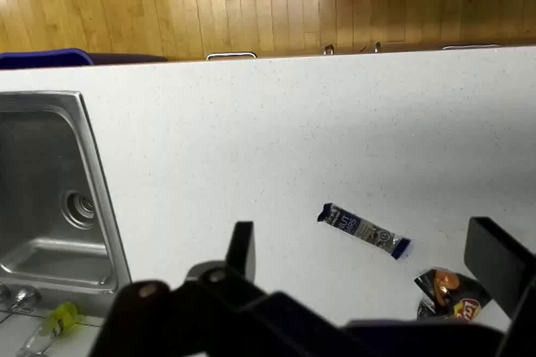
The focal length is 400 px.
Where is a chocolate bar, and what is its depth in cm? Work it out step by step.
Location: (363, 230)
Edges: (321, 211), (405, 250)
Size in the image = √((405 − 321)² + (250 − 211)²) = 93 px
Real size ≈ 16.6 cm
Depth = focal length × real size ÷ size in the image = 400 × 16.6 ÷ 93 = 71.4 cm
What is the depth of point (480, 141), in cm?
61.1
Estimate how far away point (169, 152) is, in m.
0.763
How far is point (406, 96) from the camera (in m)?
0.612
